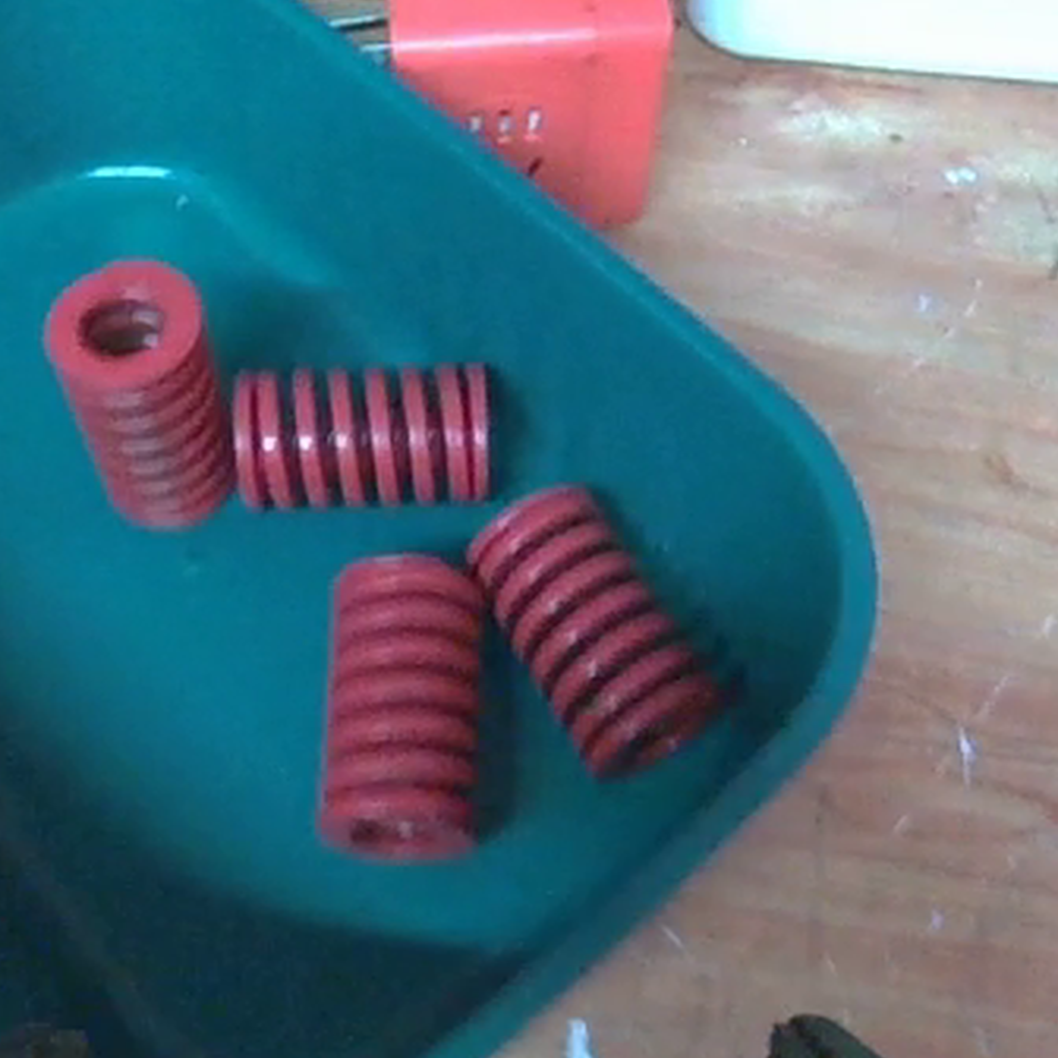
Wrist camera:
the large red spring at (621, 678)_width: 2.7 cm
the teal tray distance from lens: 25.1 cm
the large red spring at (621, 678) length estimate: 5.4 cm
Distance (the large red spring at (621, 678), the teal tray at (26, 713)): 12.1 cm
